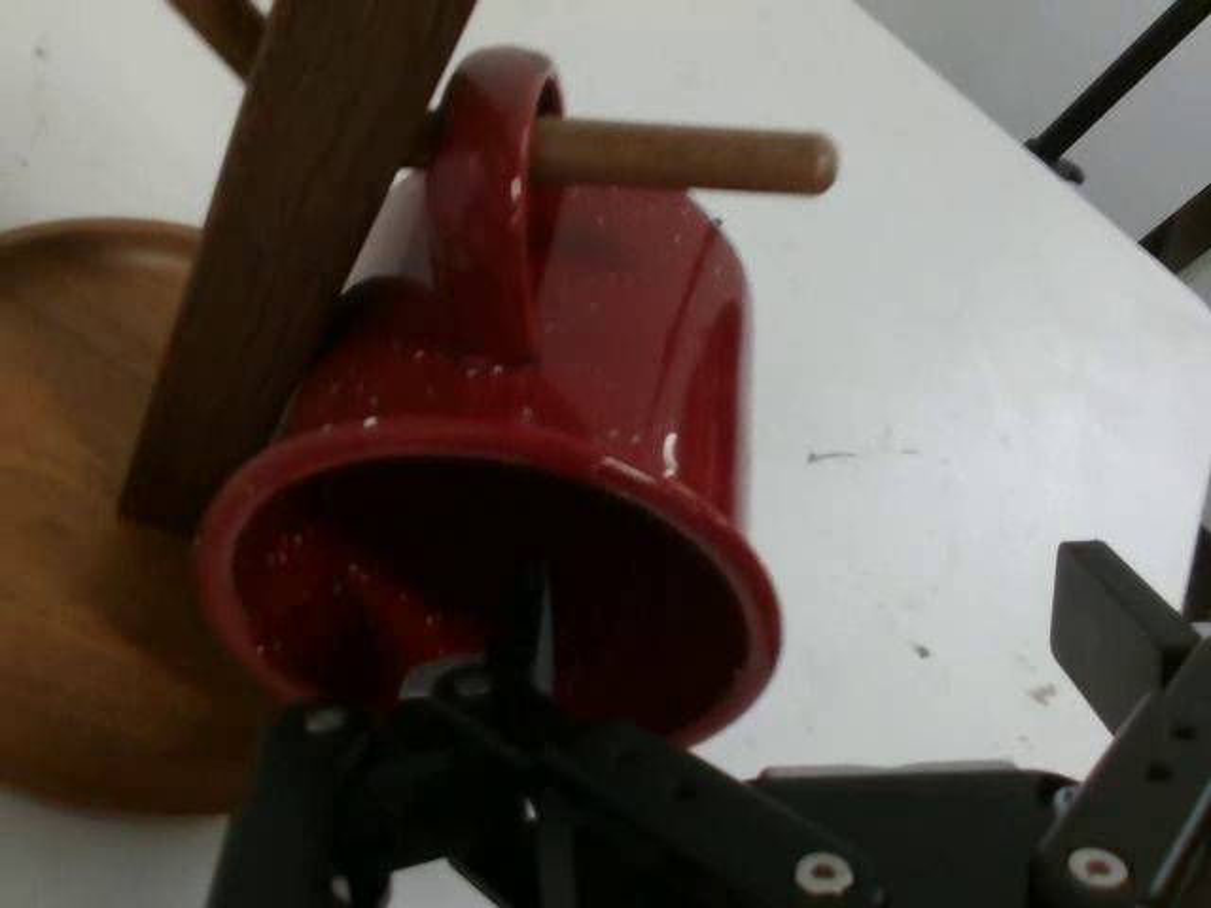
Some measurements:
Estimate the physical length of the peg from the picture. Roughly is fine. Answer in a sentence. Answer: The longest side of the peg is approximately 44 mm.
